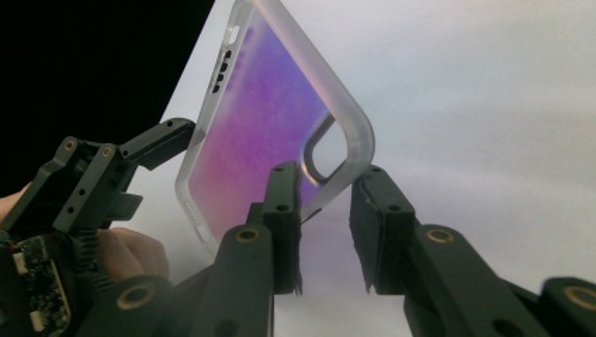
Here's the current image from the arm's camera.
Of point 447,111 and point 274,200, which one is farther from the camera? point 447,111
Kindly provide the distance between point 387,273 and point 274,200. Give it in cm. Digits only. 3.5
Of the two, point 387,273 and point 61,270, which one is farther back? point 61,270
